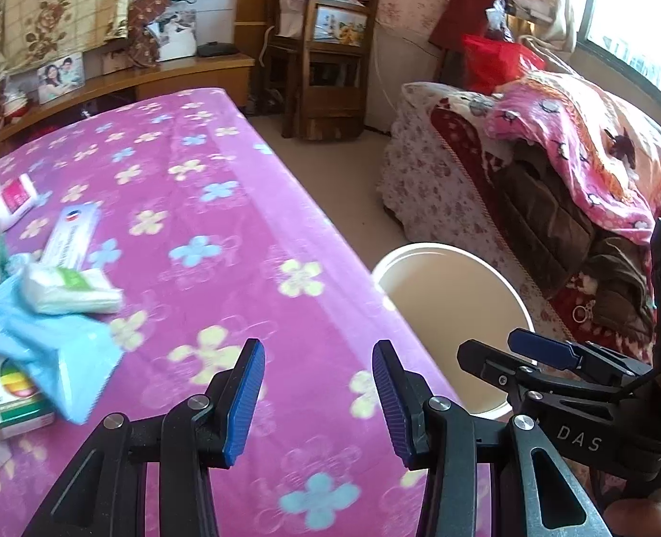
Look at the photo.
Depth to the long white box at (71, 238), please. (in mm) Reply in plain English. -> The depth of the long white box at (71, 238) is 194 millimetres.
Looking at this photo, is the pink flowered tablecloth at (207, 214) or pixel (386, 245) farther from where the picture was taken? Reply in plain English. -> In terms of distance to the camera, between the pink flowered tablecloth at (207, 214) and pixel (386, 245) the larger belongs to pixel (386, 245).
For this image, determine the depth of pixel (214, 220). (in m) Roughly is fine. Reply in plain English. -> From the viewpoint of this photo, pixel (214, 220) is 0.26 metres away.
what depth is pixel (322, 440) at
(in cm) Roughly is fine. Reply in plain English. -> In camera coordinates, pixel (322, 440) has a depth of 16 centimetres.
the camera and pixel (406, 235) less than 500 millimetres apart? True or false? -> false
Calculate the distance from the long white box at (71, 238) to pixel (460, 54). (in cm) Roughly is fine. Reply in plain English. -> The straight-line distance between the long white box at (71, 238) and pixel (460, 54) is 163 centimetres.
